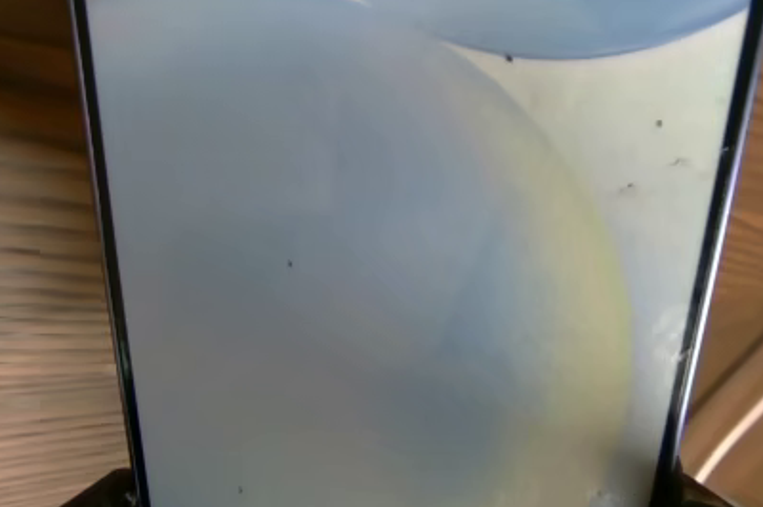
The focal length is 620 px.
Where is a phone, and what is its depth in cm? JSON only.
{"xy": [416, 121], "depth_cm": 6.6}
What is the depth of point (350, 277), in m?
0.072
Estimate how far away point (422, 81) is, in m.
0.065
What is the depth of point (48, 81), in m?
0.103
